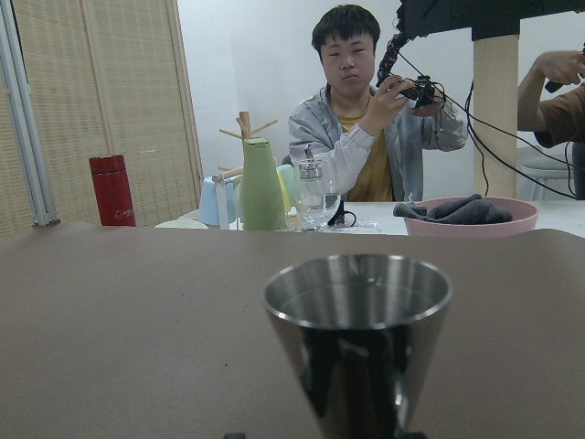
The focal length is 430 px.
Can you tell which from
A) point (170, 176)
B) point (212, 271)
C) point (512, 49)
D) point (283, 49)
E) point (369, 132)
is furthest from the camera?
point (283, 49)

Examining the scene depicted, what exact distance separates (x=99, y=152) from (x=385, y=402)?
165.7 cm

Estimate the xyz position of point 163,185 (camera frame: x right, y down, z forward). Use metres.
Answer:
(-0.564, -0.159, 1.850)

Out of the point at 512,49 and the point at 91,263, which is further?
the point at 512,49

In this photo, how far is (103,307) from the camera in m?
0.41

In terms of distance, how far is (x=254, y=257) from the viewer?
0.51 metres

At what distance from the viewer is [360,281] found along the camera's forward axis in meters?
0.13

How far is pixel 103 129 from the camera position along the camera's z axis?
1.58 m

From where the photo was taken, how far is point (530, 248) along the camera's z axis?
1.460ft

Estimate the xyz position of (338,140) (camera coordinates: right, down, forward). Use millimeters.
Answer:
(133, -236, 1233)

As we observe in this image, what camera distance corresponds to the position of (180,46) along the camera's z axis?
188.7 cm

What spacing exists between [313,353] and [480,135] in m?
1.05

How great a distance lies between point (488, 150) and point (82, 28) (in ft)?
4.53

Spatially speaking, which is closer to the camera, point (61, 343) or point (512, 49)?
point (61, 343)

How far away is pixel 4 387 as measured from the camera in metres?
0.29

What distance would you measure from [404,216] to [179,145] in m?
1.48

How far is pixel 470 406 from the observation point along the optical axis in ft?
0.74

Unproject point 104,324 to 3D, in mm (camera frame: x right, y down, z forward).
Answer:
(-164, 89, 371)

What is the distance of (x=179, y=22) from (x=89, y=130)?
710mm

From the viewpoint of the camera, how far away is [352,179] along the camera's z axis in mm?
1203

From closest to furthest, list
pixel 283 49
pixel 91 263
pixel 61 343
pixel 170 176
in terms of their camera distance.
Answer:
pixel 61 343
pixel 91 263
pixel 170 176
pixel 283 49

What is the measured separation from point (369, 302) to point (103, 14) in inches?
70.42

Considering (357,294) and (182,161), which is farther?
(182,161)
